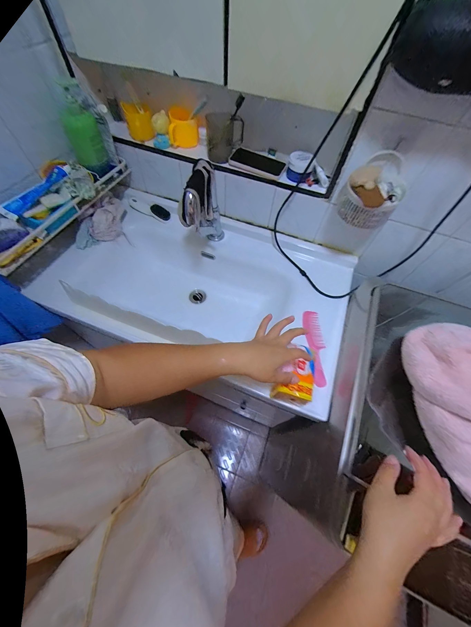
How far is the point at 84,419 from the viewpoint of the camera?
9.23 inches

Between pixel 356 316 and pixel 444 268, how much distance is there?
0.293 metres

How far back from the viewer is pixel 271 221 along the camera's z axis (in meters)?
0.718

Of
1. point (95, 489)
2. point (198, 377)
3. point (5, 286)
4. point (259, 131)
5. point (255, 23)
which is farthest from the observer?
point (259, 131)

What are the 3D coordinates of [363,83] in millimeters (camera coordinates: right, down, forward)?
(227, -410, 413)

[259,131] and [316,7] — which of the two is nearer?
[316,7]

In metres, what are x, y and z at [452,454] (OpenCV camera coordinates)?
(0.306, 0.199, 0.326)

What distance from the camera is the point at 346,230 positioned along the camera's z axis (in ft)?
2.150

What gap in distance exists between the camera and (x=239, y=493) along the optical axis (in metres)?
1.044

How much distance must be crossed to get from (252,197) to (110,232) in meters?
0.449

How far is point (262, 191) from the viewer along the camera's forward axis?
26.25 inches

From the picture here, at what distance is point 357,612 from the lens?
0.216 meters

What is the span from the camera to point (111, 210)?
0.708m

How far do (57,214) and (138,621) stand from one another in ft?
2.436

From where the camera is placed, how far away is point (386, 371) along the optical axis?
48.1 cm

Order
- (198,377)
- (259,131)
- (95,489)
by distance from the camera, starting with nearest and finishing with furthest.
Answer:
(95,489) < (198,377) < (259,131)

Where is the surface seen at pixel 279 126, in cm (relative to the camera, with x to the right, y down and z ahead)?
(11.1, -47.9, 59.2)

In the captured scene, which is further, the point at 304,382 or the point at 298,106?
the point at 298,106

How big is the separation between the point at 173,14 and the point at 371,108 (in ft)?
1.605

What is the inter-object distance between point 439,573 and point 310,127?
2.939 ft

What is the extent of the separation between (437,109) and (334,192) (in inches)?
8.53

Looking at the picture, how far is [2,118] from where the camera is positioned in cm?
54.8

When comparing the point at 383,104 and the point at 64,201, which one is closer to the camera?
the point at 383,104
